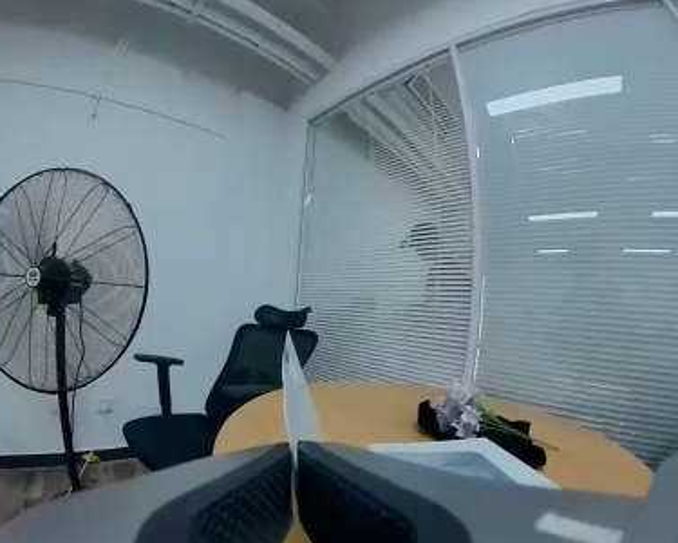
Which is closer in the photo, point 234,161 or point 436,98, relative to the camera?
point 436,98

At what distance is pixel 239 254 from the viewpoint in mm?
1751

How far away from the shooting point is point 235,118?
6.045 ft

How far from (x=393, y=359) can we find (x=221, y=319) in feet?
3.539

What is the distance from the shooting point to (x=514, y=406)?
0.839 m

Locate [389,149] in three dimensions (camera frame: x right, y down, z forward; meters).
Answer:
(0.292, -0.685, 1.510)

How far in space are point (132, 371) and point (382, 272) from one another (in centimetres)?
153.2

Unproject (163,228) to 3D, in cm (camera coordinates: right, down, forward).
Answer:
(-102.0, -28.1, 141.5)

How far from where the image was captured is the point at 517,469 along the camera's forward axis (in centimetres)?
32.2

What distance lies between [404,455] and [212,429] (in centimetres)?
102.3

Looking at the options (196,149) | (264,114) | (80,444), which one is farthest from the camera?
(264,114)

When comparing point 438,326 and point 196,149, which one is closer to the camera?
point 438,326

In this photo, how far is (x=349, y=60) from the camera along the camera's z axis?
70.69 inches

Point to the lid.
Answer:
(293, 388)

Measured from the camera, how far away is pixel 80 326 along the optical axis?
0.723 metres

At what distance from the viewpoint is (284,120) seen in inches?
85.59

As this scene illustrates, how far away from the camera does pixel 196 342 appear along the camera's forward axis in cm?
148.2

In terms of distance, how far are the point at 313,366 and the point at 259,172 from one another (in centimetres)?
143.2
